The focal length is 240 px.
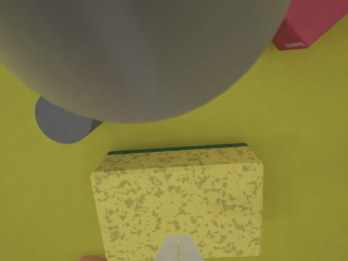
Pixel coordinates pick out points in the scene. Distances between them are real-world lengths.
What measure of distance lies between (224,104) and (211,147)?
30 mm

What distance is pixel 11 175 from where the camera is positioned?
0.18 metres

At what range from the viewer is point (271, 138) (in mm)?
166

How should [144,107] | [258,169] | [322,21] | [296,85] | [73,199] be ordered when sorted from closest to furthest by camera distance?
[144,107] < [322,21] < [258,169] < [296,85] < [73,199]

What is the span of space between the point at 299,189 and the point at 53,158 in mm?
182

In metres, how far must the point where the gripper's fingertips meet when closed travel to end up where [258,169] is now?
0.06

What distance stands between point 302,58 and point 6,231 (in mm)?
256

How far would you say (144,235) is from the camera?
0.490 ft

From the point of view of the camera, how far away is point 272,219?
0.18 m

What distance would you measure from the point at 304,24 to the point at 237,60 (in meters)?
0.09

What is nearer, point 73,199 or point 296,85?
point 296,85

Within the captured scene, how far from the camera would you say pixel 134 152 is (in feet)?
0.55

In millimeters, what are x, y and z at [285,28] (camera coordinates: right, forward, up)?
(55, 119, 50)

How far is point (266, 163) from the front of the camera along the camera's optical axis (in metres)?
0.17

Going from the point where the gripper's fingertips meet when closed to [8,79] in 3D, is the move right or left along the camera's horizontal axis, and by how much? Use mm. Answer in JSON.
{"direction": "left", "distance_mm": 113}

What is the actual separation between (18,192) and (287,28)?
0.694 feet

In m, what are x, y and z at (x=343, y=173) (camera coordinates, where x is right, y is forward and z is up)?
(0.121, 0.172, -0.031)

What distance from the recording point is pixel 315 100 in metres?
0.16

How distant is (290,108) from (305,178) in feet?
0.18

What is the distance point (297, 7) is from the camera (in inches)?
4.33

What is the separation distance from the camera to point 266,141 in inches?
6.57

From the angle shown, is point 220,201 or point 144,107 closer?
point 144,107

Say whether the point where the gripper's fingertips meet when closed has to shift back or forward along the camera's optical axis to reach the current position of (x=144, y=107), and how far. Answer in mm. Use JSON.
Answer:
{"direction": "back", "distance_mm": 78}

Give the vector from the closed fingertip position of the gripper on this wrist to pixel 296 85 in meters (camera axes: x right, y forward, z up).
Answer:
(0.077, 0.033, 0.085)

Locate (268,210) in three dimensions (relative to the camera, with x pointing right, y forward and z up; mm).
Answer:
(72, 182, -61)

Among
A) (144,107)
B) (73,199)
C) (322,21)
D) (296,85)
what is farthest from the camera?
(73,199)
